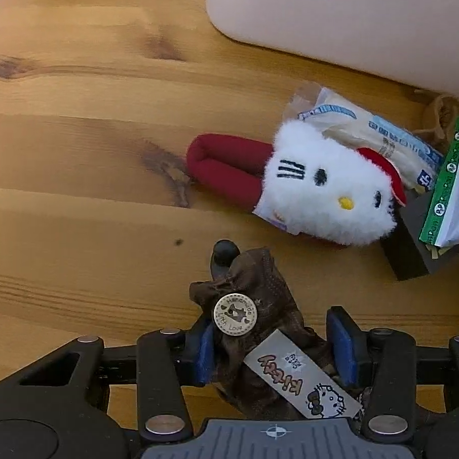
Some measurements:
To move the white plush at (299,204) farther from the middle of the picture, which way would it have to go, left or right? Right
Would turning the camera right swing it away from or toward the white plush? Toward
